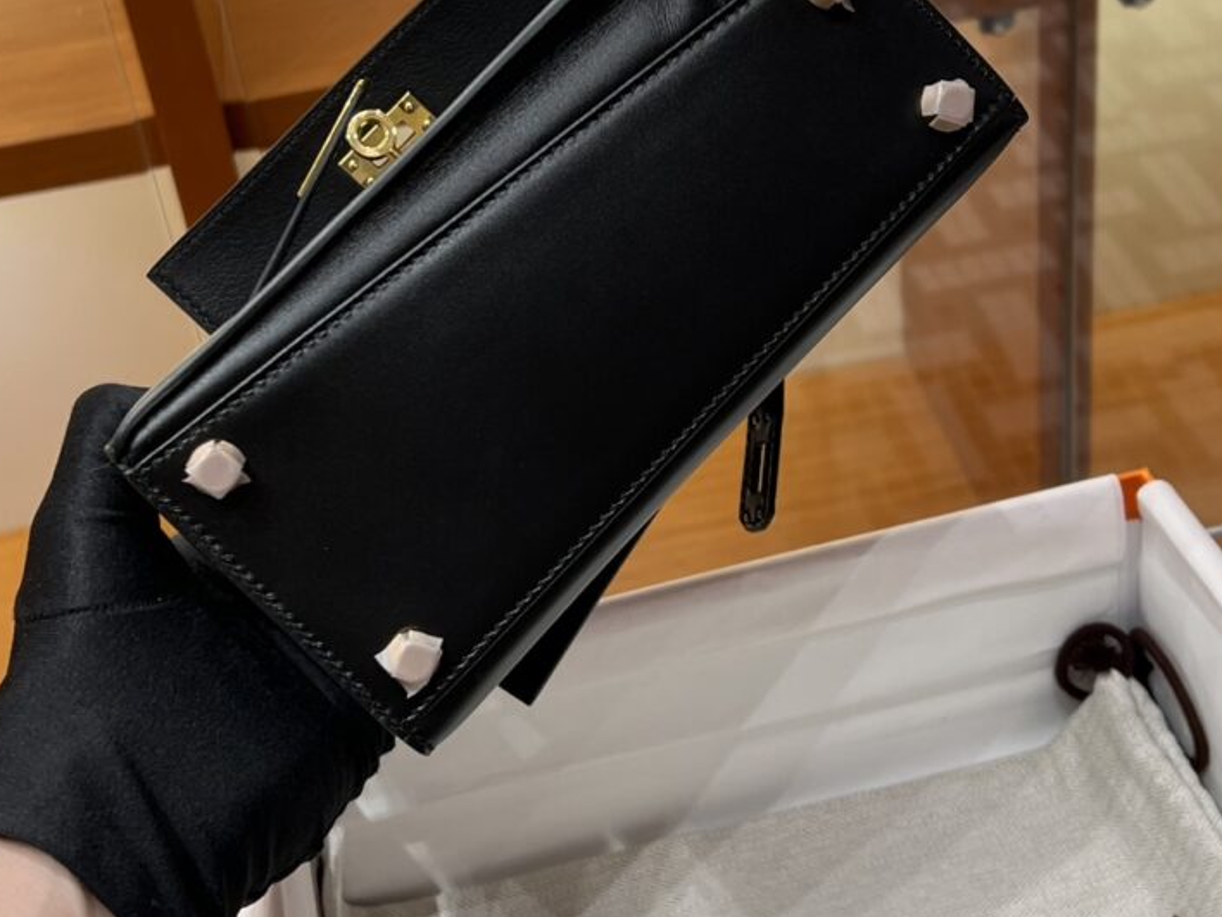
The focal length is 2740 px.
- Give the 3D distance separating the spot at (9, 472) and the gold clasp hardware at (382, 137). (Unit: inches)
- 13.0 in
- What is the direct line distance between the spot at (168, 622) and the black leather handbag at (542, 282)? (Unit: inches)
- 4.6 in
- Taking 40 in as the threshold, is the gold clasp hardware at (382, 137) beyond it from the camera? Write 1 for yes and 0 for no.
- 0
